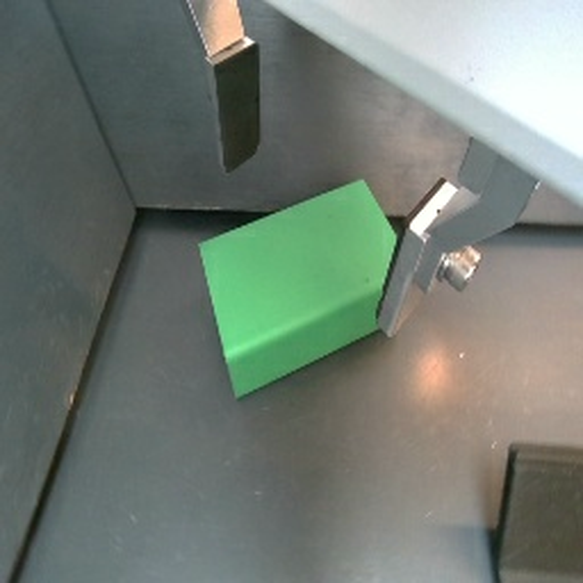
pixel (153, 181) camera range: 242 mm.
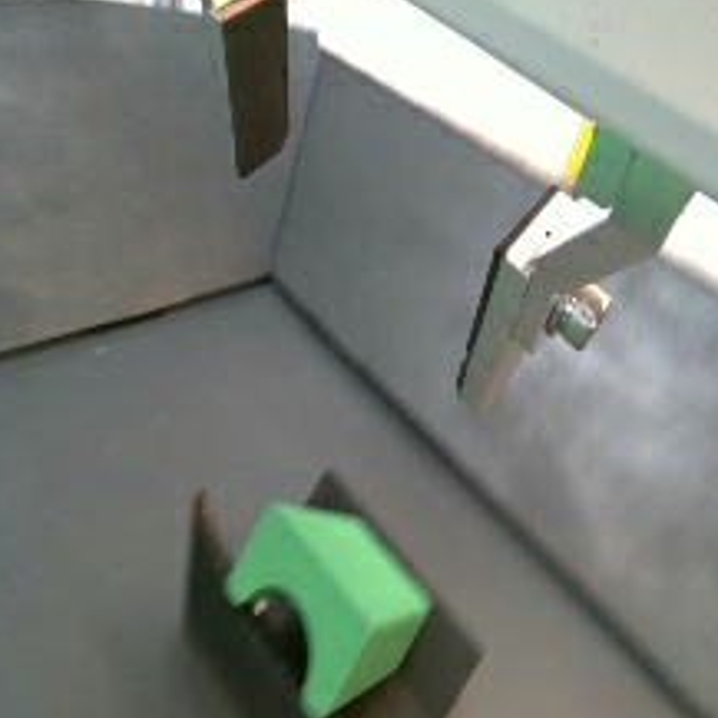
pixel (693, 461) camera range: 372 mm.
